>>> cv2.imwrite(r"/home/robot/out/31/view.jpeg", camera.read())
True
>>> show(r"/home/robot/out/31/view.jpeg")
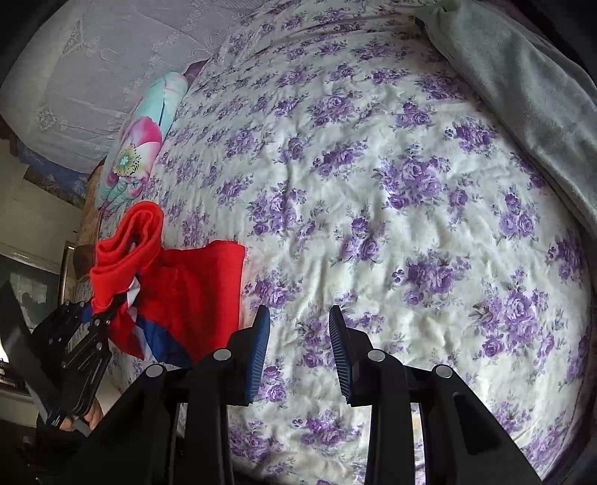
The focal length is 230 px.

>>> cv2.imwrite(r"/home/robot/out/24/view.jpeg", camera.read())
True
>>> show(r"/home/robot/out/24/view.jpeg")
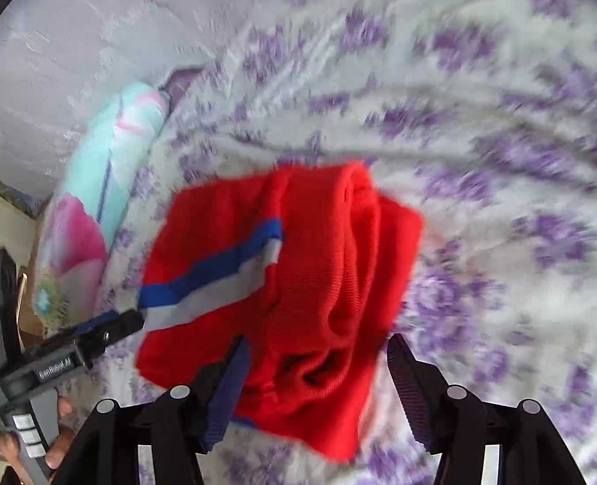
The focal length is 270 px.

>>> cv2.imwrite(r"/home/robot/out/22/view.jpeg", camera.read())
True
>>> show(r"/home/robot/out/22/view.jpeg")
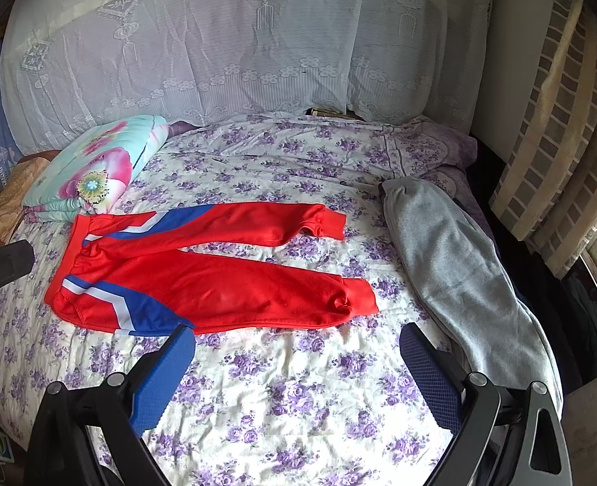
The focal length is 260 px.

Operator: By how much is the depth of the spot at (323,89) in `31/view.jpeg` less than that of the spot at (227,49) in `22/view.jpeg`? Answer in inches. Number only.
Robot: 10.5
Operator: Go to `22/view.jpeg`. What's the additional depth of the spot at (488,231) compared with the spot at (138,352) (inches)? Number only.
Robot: 8.3
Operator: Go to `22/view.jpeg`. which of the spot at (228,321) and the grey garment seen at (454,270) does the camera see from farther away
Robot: grey garment seen at (454,270)
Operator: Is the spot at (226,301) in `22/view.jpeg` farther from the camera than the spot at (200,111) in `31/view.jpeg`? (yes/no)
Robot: No
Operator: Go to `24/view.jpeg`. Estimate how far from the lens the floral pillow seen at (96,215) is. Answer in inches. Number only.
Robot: 12.3
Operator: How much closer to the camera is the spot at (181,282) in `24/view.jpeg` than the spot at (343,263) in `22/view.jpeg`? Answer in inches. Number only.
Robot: 10.6
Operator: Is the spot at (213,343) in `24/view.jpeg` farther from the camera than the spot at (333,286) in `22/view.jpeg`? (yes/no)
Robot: No
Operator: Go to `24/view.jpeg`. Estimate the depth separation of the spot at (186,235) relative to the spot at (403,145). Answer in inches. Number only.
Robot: 1.0
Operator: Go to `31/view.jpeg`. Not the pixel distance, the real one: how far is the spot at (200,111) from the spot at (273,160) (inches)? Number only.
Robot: 15.0
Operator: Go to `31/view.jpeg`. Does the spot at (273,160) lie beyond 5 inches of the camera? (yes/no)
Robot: Yes
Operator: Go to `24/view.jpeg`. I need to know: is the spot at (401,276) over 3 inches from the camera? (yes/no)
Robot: Yes
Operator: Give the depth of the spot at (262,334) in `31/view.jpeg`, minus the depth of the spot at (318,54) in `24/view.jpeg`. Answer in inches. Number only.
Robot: -3.6
